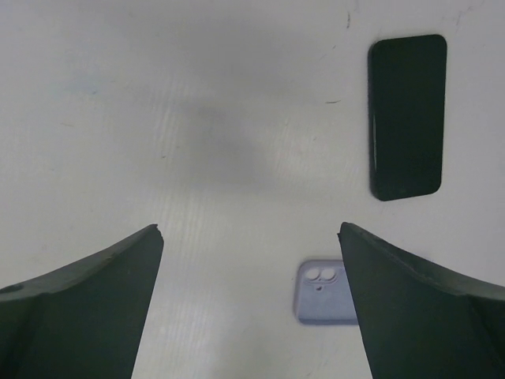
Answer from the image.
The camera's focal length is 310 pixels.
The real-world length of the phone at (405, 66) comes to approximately 5.7 inches.
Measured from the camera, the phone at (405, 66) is 10.7 inches away.
